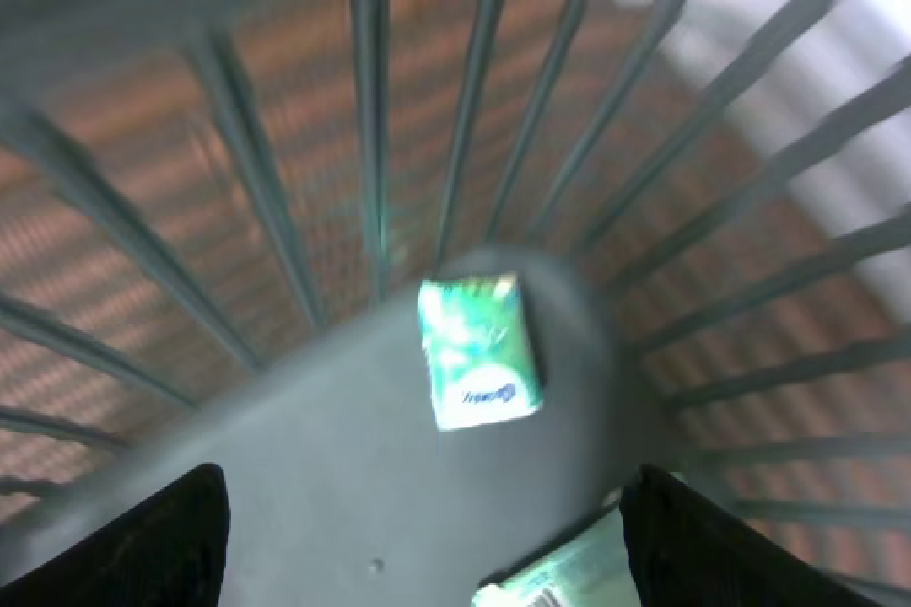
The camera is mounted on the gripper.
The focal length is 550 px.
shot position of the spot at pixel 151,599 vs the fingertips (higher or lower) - lower
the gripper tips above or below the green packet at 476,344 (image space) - below
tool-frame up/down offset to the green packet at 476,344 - 0.072 m down
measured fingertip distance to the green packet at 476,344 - 0.192 m
